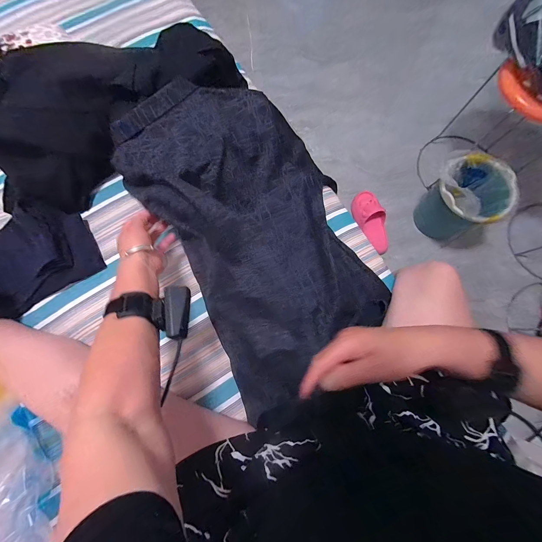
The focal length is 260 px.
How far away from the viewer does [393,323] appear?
1.652 ft

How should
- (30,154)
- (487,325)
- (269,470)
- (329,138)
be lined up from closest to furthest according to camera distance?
(269,470) < (30,154) < (487,325) < (329,138)

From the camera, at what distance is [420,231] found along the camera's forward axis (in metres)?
1.099

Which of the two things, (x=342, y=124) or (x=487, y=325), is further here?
(x=342, y=124)

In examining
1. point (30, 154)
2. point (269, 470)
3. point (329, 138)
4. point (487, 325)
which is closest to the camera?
point (269, 470)

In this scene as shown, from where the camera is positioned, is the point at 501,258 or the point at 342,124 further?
the point at 342,124

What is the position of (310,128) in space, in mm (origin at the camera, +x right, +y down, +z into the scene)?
(184, -664, 1228)

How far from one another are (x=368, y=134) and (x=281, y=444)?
4.271 ft

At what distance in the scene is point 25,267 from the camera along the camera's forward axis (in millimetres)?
523

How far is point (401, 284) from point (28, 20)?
1.171m

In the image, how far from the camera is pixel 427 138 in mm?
1227

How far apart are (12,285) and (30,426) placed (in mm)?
268

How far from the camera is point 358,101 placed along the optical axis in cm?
121.7

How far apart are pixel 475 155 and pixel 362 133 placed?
489mm

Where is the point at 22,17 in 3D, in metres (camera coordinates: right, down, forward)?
(-0.680, -0.691, 0.717)

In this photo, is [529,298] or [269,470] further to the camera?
[529,298]

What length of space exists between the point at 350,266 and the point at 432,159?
98.2 cm

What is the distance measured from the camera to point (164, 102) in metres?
0.482

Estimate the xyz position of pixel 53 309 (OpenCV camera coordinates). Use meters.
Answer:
(-0.453, 0.080, 0.548)

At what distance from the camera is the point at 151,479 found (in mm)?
209

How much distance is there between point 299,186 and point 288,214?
66 mm

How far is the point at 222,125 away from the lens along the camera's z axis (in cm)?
52.2

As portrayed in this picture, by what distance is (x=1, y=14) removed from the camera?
74.4 cm
